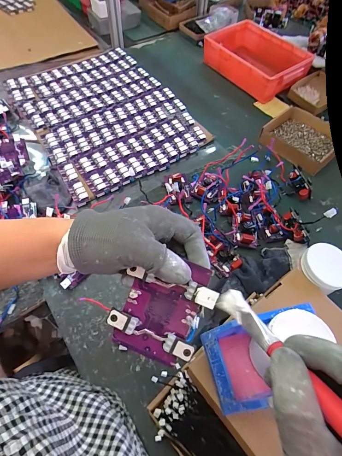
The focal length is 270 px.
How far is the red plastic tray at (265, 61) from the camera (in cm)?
107.0
